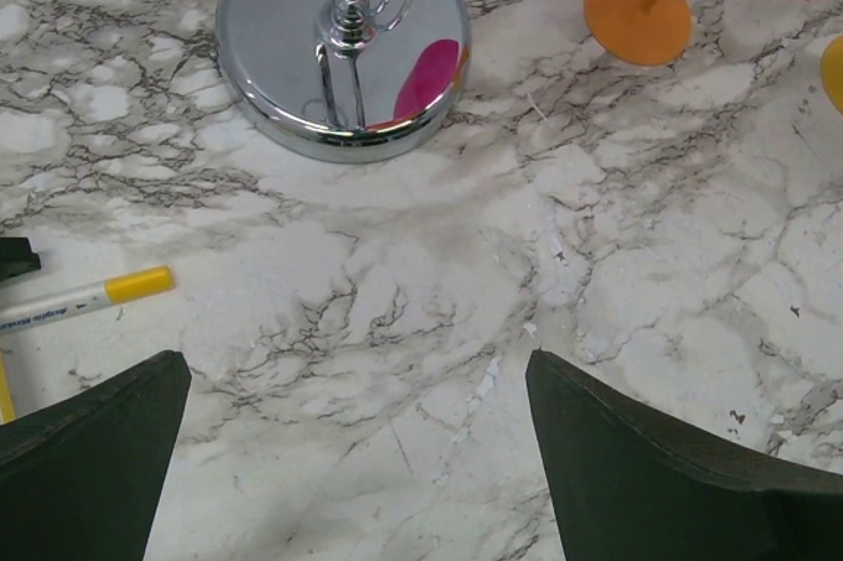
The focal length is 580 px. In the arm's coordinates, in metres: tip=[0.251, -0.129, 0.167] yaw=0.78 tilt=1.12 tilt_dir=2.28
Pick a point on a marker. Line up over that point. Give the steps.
Marker: at (93, 298)
Spot straight below the gripper: (325, 399)
Error right in the picture ≈ -0.116 m
Error up in the picture ≈ 0.047 m
Picture right, in the arm's axes = (cos(yaw), sin(yaw)) = (cos(0.78), sin(0.78)) = (0.711, 0.703)
Picture up, in the arm's axes = (-sin(yaw), cos(yaw)) = (-0.703, 0.711)
Move = error right × picture right + error up × picture up = -0.116 × (0.711, 0.703) + 0.047 × (-0.703, 0.711) = (-0.116, -0.048) m
New position = tip + move = (0.251, -0.129) + (-0.116, -0.048) = (0.135, -0.177) m
Length of the move = √((-0.116)² + (-0.048)²) = 0.126 m
Lined up to begin with (within 0.02 m)? 0.126 ≥ 0.02, so no
